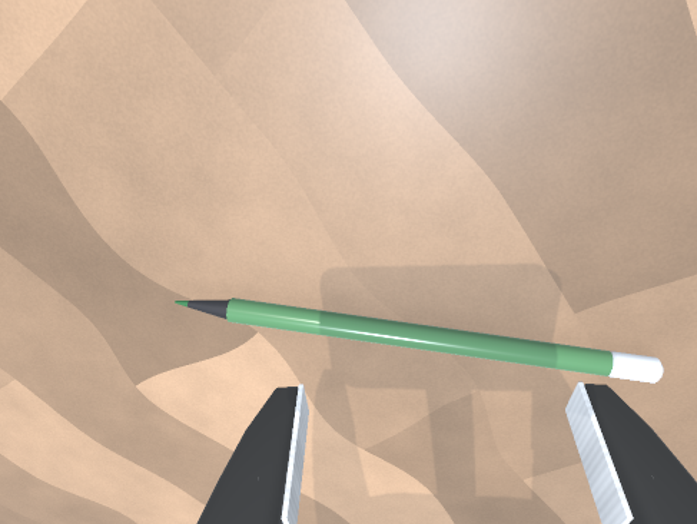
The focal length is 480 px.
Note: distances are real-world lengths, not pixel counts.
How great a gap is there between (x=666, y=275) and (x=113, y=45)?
145 mm

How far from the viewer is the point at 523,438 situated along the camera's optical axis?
0.527 ft

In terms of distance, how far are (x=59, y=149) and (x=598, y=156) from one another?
13.4 cm

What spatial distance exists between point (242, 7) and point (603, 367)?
0.418ft

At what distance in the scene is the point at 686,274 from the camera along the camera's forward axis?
120mm

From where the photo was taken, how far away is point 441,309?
0.452ft

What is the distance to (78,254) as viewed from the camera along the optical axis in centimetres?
14.8

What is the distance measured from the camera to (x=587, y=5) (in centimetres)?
9.5

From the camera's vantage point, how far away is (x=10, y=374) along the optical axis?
0.18 metres

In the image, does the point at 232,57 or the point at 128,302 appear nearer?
the point at 232,57

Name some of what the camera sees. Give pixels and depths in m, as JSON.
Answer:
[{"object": "pen", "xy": [434, 338], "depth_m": 0.135}]

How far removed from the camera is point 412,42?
10.3cm

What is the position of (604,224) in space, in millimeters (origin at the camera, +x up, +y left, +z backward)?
(9, -63, -117)

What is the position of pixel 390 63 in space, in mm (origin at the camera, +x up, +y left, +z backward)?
(42, -9, -106)

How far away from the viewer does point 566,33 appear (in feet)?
0.32

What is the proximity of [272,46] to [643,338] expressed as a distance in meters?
0.12
